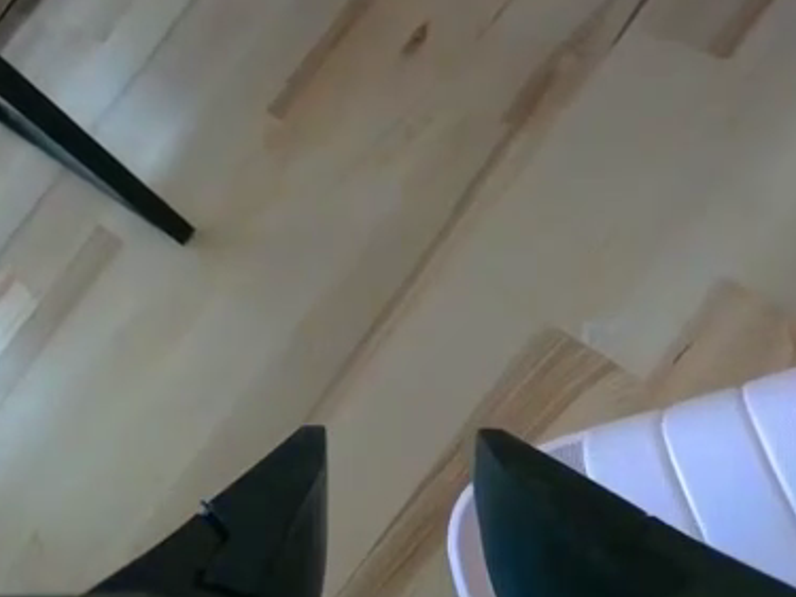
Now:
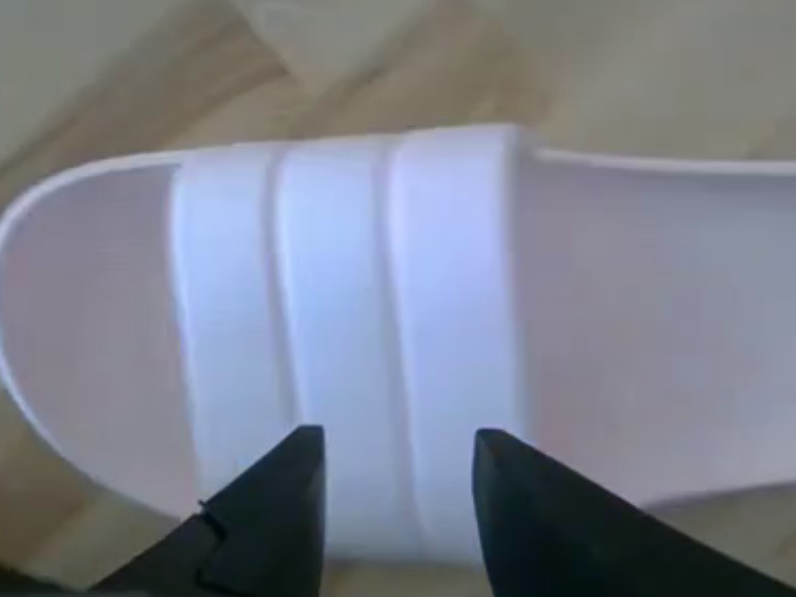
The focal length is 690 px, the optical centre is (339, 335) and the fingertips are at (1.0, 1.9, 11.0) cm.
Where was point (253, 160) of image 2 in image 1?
[641, 426]
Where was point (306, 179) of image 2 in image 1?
[688, 429]
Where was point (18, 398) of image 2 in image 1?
out of view
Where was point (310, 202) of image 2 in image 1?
[698, 444]
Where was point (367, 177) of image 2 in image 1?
[736, 416]
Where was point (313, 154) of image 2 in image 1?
[685, 410]
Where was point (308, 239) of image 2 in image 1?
[705, 469]
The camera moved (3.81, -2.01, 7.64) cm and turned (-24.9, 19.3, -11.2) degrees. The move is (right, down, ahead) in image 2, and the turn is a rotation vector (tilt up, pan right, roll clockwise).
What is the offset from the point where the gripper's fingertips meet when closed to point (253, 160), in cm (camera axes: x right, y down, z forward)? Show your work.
Same point in image 1: (641, 426)
Lens distortion: small
Corrected for the turn = (641, 426) rotated by (24.9, -19.3, 11.2) degrees = (401, 156)
Shift in x = 401 - 253 = 148 px
Pixels from centre = 401 - 339 = 62 px
Depth = (focal length · move right - pixels from centre · move ahead) / shift = (690 · 3.81 - 62 · 7.64) / 148 = (2628.9 - 473.68) / 148 = 2155.22 / 148 = 14.6 cm
Right of the camera = (x - centre x) · depth / focal length = (253 - 339) · 14.6 / 690 = -1.8 cm
Down from the camera = (y - centre y) · depth / focal length = (160 - 335) · 14.6 / 690 = -3.7 cm
Offset = (right, down, depth) - fingertips = (-1.8, -3.7, 14.6) - (1.0, 1.9, 11.0) = (-2.8, -5.6, 3.6) cm
Would closing now pinch that exact spot? no
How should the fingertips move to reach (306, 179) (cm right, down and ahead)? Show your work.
Same point in image 1: (688, 429)
Lens distortion: small
Corrected for the turn = (688, 429) rotated by (24.9, -19.3, 11.2) degrees = (439, 167)
Shift in x = 439 - 306 = 133 px
Pixels from centre = 439 - 339 = 100 px
Depth = (focal length · move right - pixels from centre · move ahead) / shift = (690 · 3.81 - 100 · 7.64) / 133 = (2628.9 - 764) / 133 = 1864.9 / 133 = 14.0 cm
Right of the camera = (x - centre x) · depth / focal length = (306 - 339) · 14.0 / 690 = -0.7 cm
Down from the camera = (y - centre y) · depth / focal length = (179 - 335) · 14.0 / 690 = -3.2 cm
Offset = (right, down, depth) - fingertips = (-0.7, -3.2, 14.0) - (1.0, 1.9, 11.0) = (-1.7, -5.1, 3.0) cm
Would closing now pinch that exact spot? no
